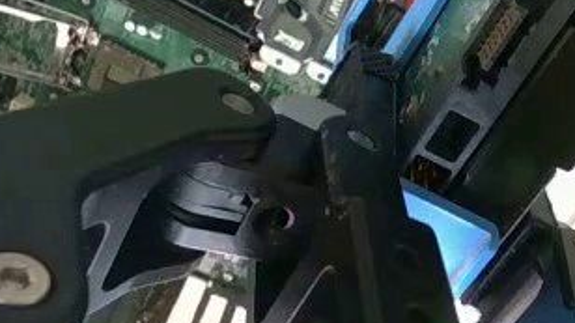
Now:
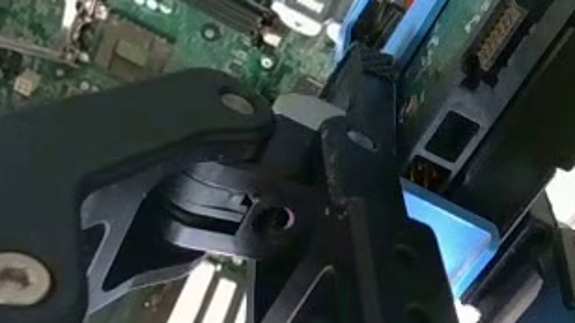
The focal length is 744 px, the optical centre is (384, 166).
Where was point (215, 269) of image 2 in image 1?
[206, 286]
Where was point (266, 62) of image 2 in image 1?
[254, 86]
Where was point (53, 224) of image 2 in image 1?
on the gripper
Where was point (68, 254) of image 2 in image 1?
on the gripper
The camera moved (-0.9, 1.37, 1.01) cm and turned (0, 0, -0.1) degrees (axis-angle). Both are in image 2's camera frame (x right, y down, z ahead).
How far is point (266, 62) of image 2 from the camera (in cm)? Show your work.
Same point in image 1: (254, 86)
Lens distortion: small
Without the rotation = (254, 86) rotated by (0, 0, 0.1) degrees = (254, 86)
Disparity in y = 86 - 62 = 24 px
Pixels from centre = 86 - 166 = -80 px
Depth = (focal length × move down - pixels from centre × move ahead) / disparity = (744 × 1.37 - (-80) × 1.01) / 24 = (1019.28 - (-80.8)) / 24 = 1100.08 / 24 = 45.8 cm
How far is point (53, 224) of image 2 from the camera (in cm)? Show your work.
Same point in image 1: it moves with the camera, so can't triangulate
Depth by eye ≈ 7.4 cm
